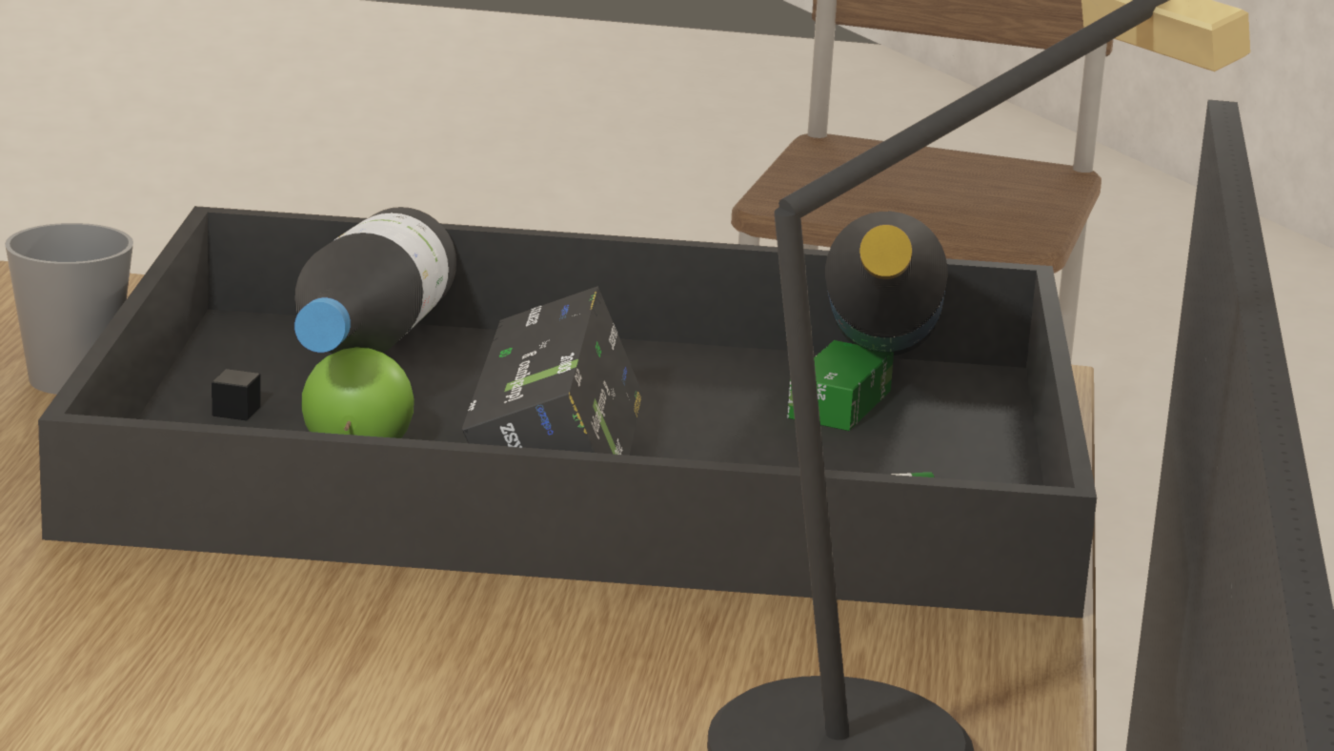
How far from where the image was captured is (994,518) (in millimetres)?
1576

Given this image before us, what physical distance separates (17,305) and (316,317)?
0.886ft

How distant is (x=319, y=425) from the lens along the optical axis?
1717mm

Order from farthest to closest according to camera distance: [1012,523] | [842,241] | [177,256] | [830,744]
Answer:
[177,256] → [842,241] → [1012,523] → [830,744]

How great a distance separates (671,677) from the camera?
1.50 metres

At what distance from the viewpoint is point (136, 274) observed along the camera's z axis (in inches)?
80.59

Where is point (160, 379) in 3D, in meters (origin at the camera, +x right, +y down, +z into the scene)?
(-0.333, 0.003, 1.845)

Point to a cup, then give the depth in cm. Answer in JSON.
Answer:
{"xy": [66, 293], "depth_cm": 179.1}

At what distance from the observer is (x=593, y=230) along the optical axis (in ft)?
16.38

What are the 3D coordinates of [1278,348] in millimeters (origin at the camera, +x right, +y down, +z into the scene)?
(317, -14, 1455)

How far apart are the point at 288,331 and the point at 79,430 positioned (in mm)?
366

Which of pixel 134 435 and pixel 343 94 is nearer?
pixel 134 435

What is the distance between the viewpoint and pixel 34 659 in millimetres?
1483

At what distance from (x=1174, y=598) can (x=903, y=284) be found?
274 millimetres

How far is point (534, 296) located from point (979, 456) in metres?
0.35

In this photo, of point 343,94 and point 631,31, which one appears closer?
point 343,94

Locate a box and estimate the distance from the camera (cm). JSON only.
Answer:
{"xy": [556, 381], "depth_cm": 163.1}

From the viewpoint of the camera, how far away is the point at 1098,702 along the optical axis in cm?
340.7

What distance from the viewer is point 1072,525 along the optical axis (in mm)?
1574
